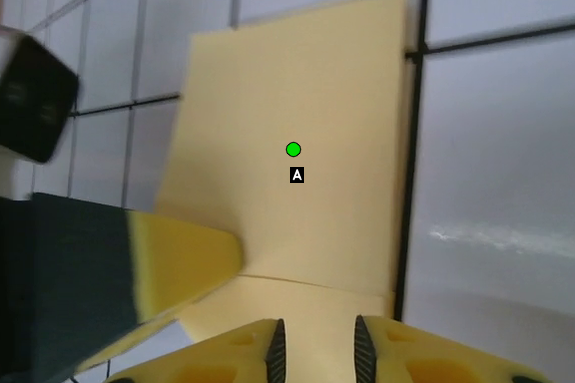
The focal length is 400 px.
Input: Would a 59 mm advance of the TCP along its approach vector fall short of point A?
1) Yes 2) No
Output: 1
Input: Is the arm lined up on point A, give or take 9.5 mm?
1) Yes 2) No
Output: 2
